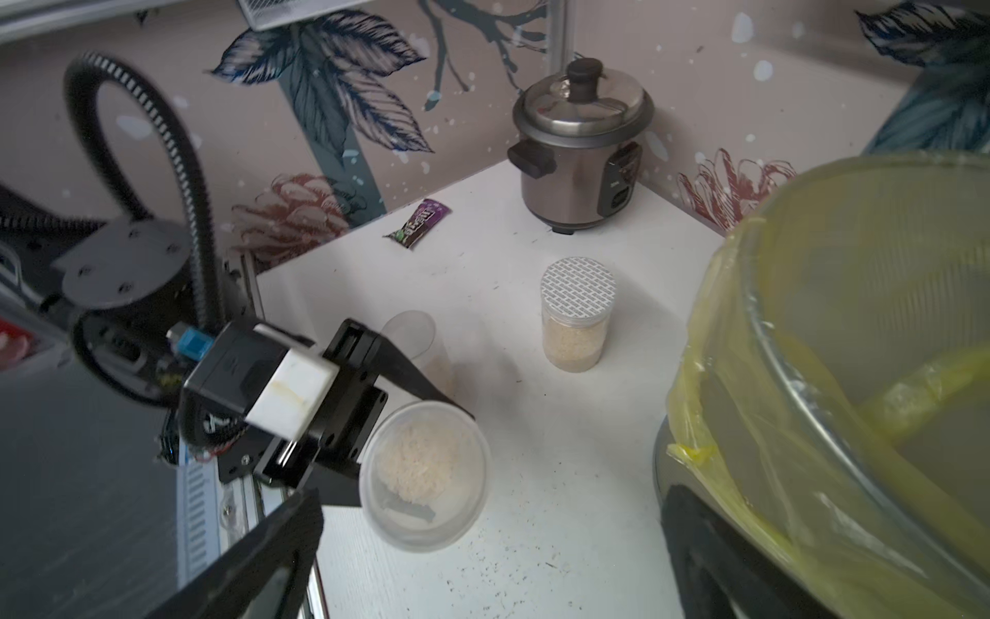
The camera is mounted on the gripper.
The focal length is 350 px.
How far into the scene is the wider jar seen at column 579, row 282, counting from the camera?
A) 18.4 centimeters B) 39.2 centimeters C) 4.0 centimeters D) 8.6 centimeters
B
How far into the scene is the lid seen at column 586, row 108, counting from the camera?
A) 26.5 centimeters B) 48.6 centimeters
B
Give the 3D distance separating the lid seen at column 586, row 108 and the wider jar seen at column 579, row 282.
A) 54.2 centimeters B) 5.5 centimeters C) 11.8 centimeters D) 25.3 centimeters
D
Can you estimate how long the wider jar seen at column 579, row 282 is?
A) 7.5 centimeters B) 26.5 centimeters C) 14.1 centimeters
C
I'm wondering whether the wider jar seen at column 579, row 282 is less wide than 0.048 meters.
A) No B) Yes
A
